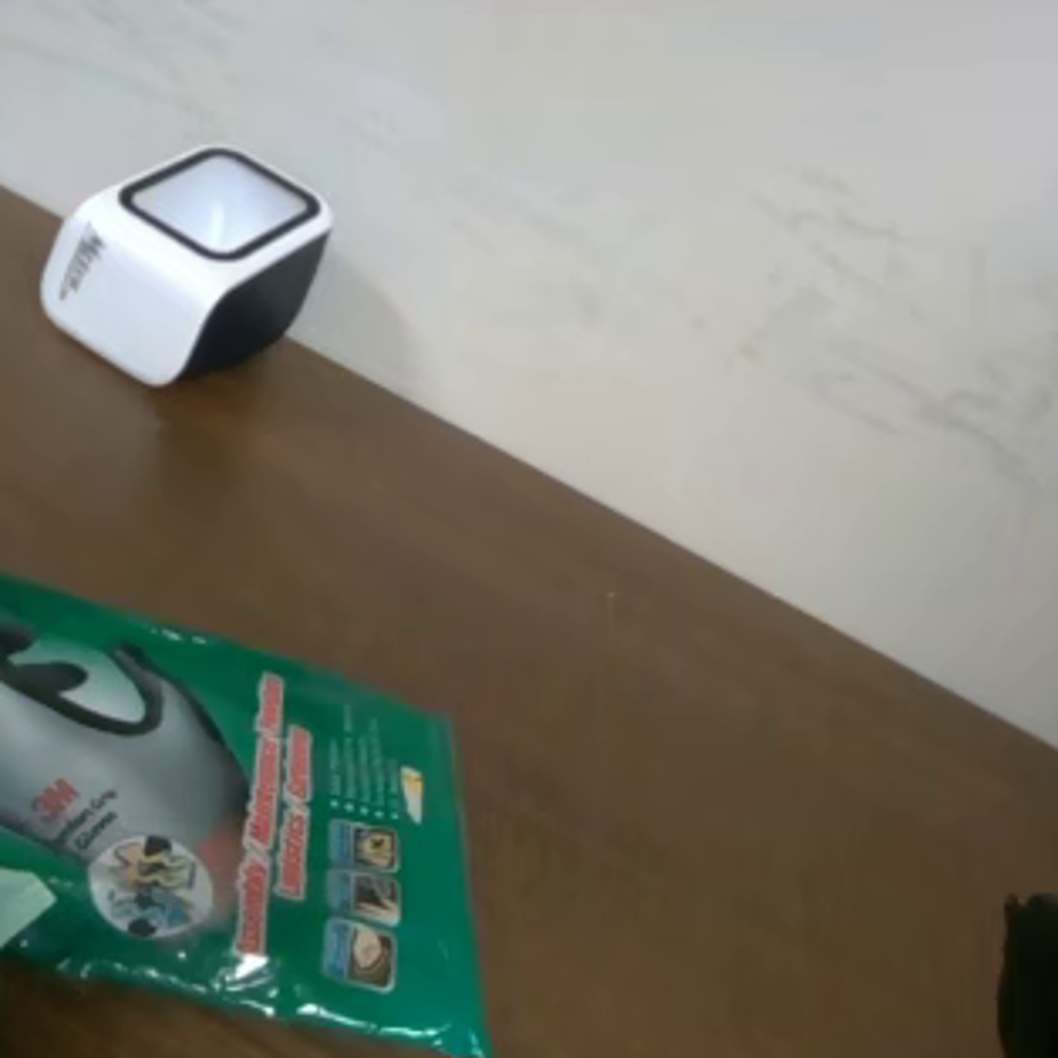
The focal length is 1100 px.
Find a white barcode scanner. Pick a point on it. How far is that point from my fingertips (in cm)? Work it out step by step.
Where the fingertips would meet: at (439, 953), depth ~ 9.5 cm
White barcode scanner: at (187, 254), depth ~ 50.8 cm
Forward = object depth - fingertip depth = 50.8 - 9.5 = 41.3 cm
Right of the fingertips ~ -11.8 cm
Down from the fingertips ~ -17.3 cm
Total distance = sqrt(forward**2 + right**2 + down**2) = sqrt(41.3**2 + (-11.8)**2 + (-17.3)**2) = 46.3 cm
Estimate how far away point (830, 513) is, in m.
0.611
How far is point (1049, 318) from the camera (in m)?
0.551
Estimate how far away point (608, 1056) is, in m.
0.310
